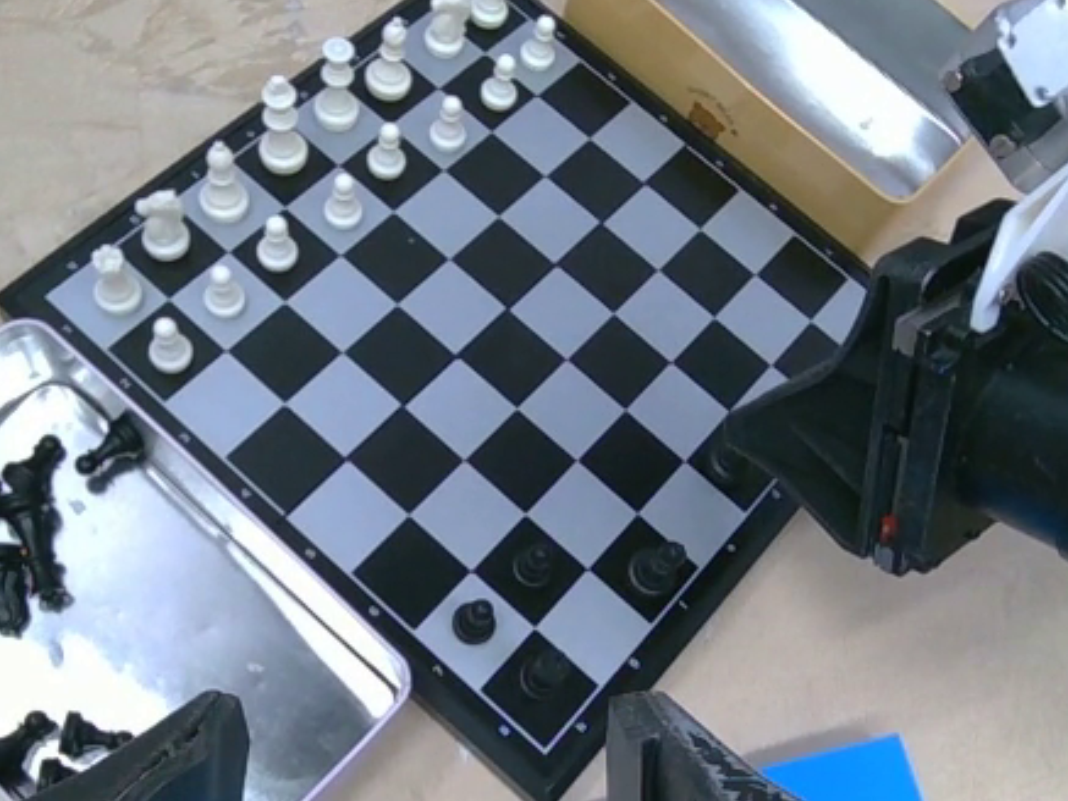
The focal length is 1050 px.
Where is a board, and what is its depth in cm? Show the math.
Pixel: (453, 404)
Endpoints: (247, 112), (740, 576)
Apparent size = √((740 − 247)² + (576 − 112)²) = 677 px
Physical size ≈ 28.1 cm
Distance = focal length × physical size ÷ apparent size = 1050 × 28.1 ÷ 677 = 43.6 cm
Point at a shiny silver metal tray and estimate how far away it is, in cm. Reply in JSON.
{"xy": [812, 15], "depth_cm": 53.4}
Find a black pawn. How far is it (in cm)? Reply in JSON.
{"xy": [475, 614], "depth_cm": 37.1}
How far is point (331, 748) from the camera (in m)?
0.373
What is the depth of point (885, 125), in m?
0.517
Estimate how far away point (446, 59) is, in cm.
47.0
